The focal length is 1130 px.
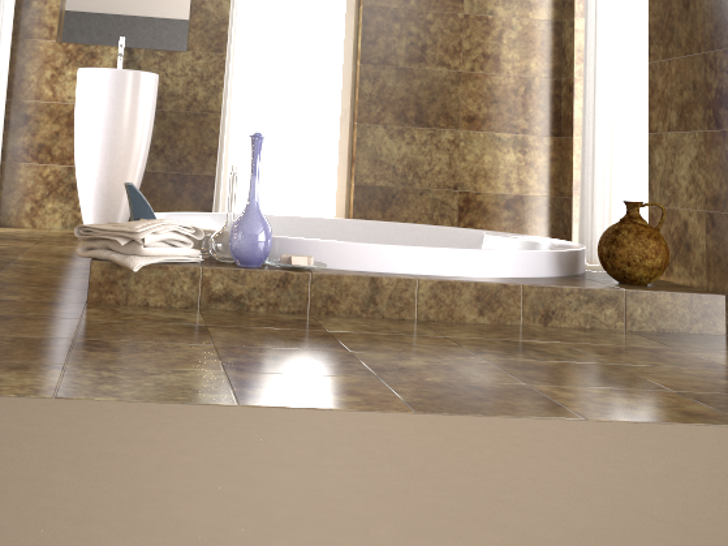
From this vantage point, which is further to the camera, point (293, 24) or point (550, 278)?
point (293, 24)

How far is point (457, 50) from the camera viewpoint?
6880 millimetres

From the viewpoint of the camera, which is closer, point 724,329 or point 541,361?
point 541,361

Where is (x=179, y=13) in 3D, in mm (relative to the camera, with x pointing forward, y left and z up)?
(6522, 1088, 1485)

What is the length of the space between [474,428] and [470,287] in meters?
1.50

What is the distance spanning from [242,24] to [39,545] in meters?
5.50

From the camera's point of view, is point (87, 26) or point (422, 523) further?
point (87, 26)

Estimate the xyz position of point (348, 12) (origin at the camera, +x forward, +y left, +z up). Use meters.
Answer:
(6.83, 0.08, 1.56)

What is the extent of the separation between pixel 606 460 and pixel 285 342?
114 cm

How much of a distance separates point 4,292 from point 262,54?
3365 millimetres

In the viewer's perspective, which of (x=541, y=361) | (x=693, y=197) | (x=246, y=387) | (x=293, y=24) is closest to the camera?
(x=246, y=387)

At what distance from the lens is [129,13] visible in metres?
6.47

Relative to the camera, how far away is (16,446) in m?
1.80

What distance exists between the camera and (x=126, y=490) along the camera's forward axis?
163 centimetres

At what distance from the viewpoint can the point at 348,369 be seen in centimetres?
269

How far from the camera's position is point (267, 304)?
140 inches

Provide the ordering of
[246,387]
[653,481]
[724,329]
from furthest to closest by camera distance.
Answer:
[724,329] > [246,387] > [653,481]

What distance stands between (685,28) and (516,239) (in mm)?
1427

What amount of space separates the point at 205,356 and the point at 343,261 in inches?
43.6

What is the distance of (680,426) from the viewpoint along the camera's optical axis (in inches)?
93.1

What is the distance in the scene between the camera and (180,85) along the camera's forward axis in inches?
259

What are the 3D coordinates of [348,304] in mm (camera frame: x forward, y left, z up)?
(3610, 49, -87)

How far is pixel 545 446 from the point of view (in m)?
2.10
